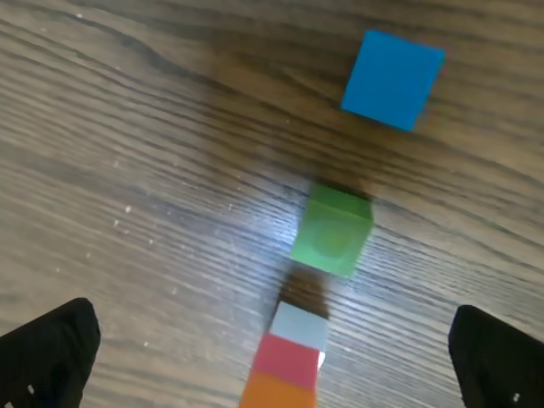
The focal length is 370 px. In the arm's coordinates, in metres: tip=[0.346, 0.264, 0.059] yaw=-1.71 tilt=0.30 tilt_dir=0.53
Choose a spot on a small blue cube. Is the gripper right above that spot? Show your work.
Small blue cube: at (398, 64)
Spot straight below the gripper: (297, 255)
Gap right in the picture ≈ 0.030 m
Gap up in the picture ≈ 0.070 m
Picture right, in the arm's axes = (cos(yaw), sin(yaw)) = (cos(-1.71), sin(-1.71)) = (-0.139, -0.990)
Picture up, in the arm's axes = (-sin(yaw), cos(yaw)) = (0.990, -0.139)
Move = gap right × picture right + gap up × picture up = 0.030 × (-0.139, -0.990) + 0.070 × (0.990, -0.139) = (0.065, -0.039) m
New position = tip + move = (0.346, 0.264) + (0.065, -0.039) = (0.411, 0.225) m
Distance to move = √(0.065² + (-0.039)²) = 0.076 m
Lined up (within 0.02 m)? 0.076 ≥ 0.02, so no
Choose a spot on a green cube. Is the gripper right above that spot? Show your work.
Green cube: at (337, 222)
Spot straight below the gripper: (297, 255)
Gap right in the picture ≈ 0.014 m
Gap up in the picture ≈ 0.014 m
Picture right, in the arm's axes = (cos(yaw), sin(yaw)) = (cos(-1.71), sin(-1.71)) = (-0.139, -0.990)
Picture up, in the arm's axes = (-sin(yaw), cos(yaw)) = (0.990, -0.139)
Move = gap right × picture right + gap up × picture up = 0.014 × (-0.139, -0.990) + 0.014 × (0.990, -0.139) = (0.012, -0.016) m
New position = tip + move = (0.346, 0.264) + (0.012, -0.016) = (0.358, 0.248) m
Distance to move = √(0.012² + (-0.016)²) = 0.02000 m
Lined up (within 0.02 m)? 0.02000 ≥ 0.02, so no
